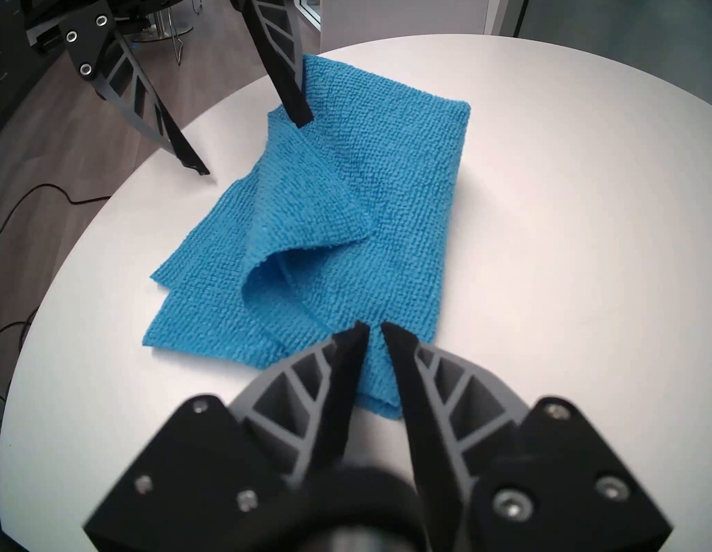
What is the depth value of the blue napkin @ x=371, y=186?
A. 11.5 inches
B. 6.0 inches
B. 6.0 inches
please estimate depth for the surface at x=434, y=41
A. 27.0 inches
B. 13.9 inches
B. 13.9 inches
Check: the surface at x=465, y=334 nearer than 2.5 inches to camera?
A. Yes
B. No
B. No
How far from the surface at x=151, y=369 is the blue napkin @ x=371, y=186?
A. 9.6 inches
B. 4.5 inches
B. 4.5 inches
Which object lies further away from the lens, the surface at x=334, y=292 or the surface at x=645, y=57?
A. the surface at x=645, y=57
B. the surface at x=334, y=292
A. the surface at x=645, y=57
